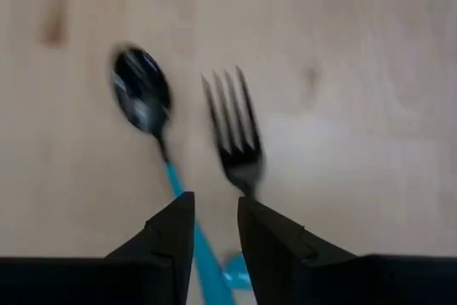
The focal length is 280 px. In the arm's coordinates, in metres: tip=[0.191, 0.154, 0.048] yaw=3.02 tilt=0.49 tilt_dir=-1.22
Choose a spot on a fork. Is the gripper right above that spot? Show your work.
Fork: at (233, 127)
Going straight down, the gripper lands at: (232, 192)
Offset right in the picture ≈ 0.000 m
Offset up in the picture ≈ 0.038 m
Picture right, in the arm's axes = (cos(yaw), sin(yaw)) = (cos(3.02), sin(3.02)) = (-0.993, 0.121)
Picture up, in the arm's axes = (-sin(yaw), cos(yaw)) = (-0.121, -0.993)
Move = offset right × picture right + offset up × picture up = 0.000 × (-0.993, 0.121) + 0.038 × (-0.121, -0.993) = (-0.005, -0.038) m
New position = tip + move = (0.191, 0.154) + (-0.005, -0.038) = (0.186, 0.116) m
Length of the move = √((-0.005)² + (-0.038)²) = 0.038 m
Lined up (within 0.02 m)? 0.038 ≥ 0.02, so no
